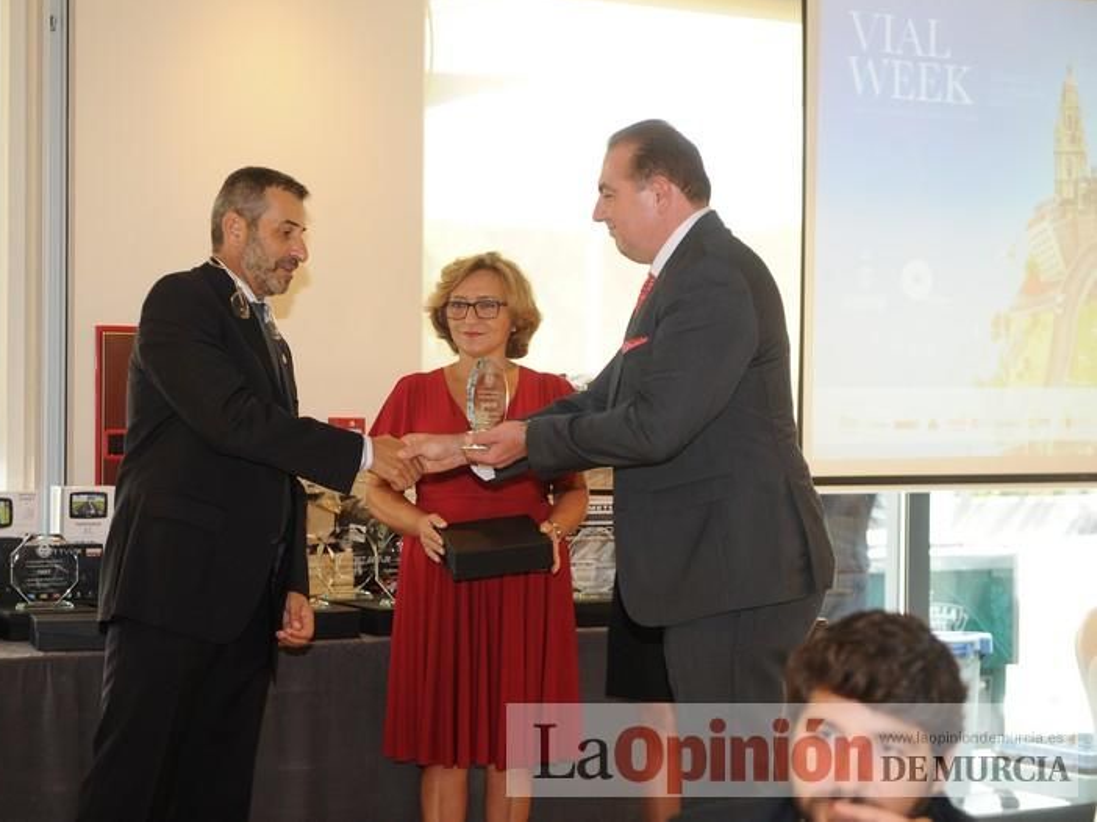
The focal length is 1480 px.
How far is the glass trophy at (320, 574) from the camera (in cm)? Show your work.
Endpoints: (318, 538), (322, 604)
True size ≈ 19.5 cm
Size in pixels = √((322 - 318)² + (604 - 538)²) = 66 px
Distance = focal length × true size / size in pixels = 1480 × 19.5 / 66 = 437.3 cm
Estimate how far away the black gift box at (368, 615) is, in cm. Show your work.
Endpoints: (338, 603), (392, 603)
True size ≈ 14.9 cm
Size in pixels = 392 - 338 = 54 px
Distance = focal length × true size / size in pixels = 1480 × 14.9 / 54 = 408.4 cm
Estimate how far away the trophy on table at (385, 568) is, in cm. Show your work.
Endpoints: (385, 524), (385, 599)
True size ≈ 22.6 cm
Size in pixels = 599 - 524 = 75 px
Distance = focal length × true size / size in pixels = 1480 × 22.6 / 75 = 446.0 cm
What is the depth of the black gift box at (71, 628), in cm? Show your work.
Endpoints: (29, 630), (101, 630)
True size ≈ 18.1 cm
Size in pixels = 101 - 29 = 72 px
Distance = focal length × true size / size in pixels = 1480 × 18.1 / 72 = 372.1 cm
